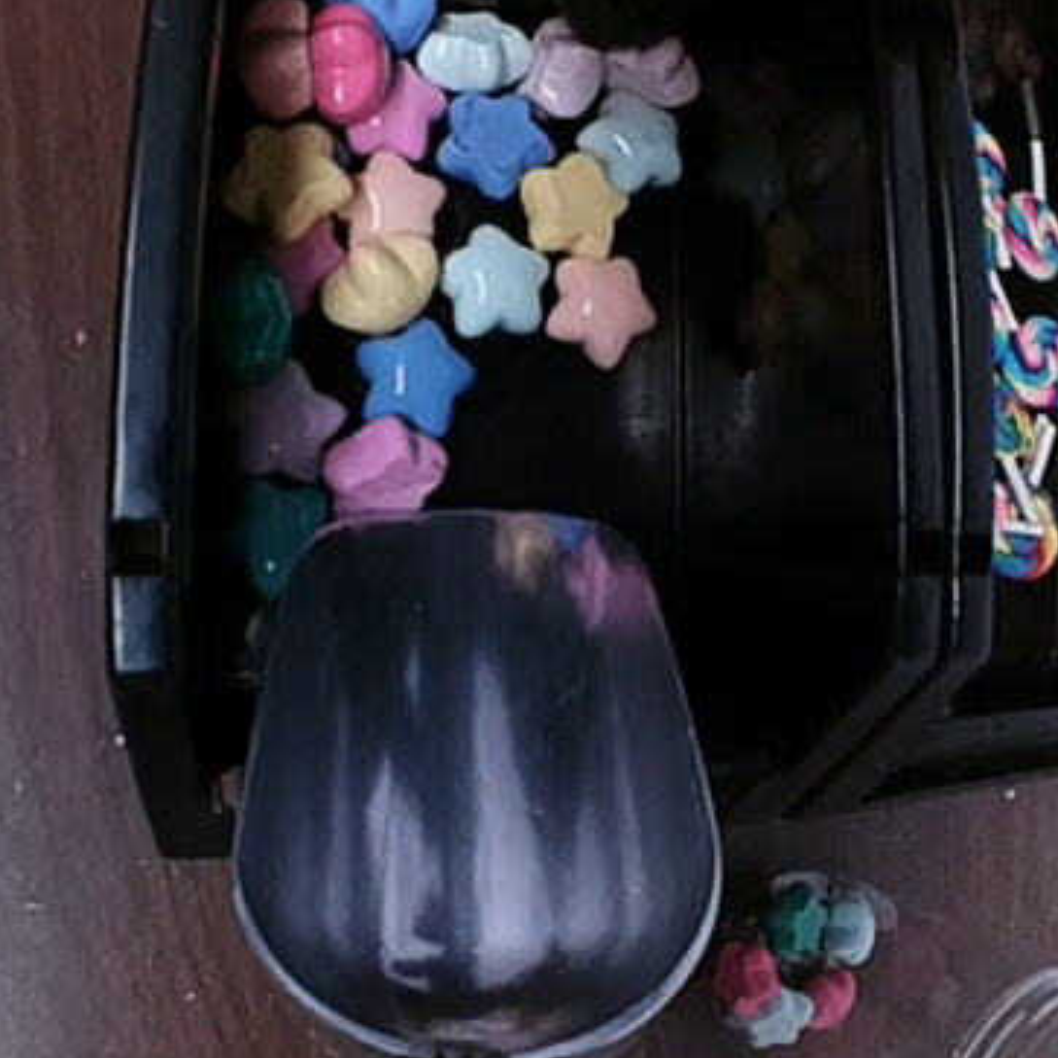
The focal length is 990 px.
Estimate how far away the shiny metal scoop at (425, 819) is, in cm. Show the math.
Physical size ≈ 6.0 cm
Edges: (237, 819), (715, 819)
Apparent size = 715 - 237 = 478 px
Distance from the camera = focal length * physical size / apparent size = 990 * 6.0 / 478 = 12.4 cm
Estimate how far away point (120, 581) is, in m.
0.12
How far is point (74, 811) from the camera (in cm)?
22.6
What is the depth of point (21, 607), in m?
0.22
